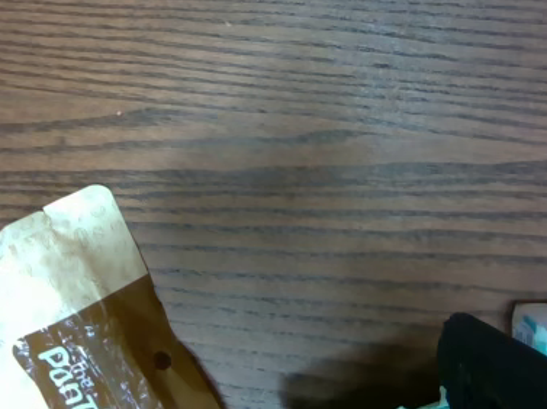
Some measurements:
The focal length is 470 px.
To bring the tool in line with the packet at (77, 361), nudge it left.
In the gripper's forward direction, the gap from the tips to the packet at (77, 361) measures 6.3 cm.
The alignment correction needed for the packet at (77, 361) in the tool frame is 5.4 cm left and 7.6 cm down.
